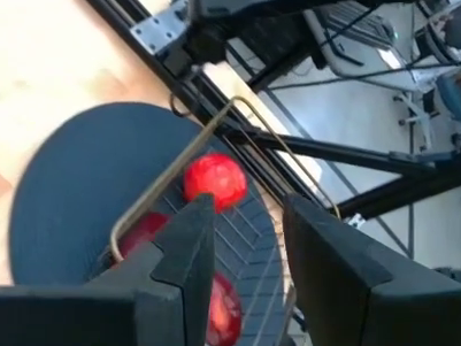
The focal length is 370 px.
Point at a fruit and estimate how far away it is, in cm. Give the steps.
Location: (214, 174)
Opposite edges: (187, 171), (245, 192)
Size in the image = sqrt((245 - 187)^2 + (192 - 171)^2) = 62 px
Physical size ≈ 7.9 cm
Depth = focal length * physical size / size in the image = 370 * 7.9 / 62 = 47.1 cm
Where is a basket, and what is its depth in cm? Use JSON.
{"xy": [250, 240], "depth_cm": 54.5}
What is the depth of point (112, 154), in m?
0.459
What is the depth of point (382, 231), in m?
2.578
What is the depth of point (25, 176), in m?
0.379
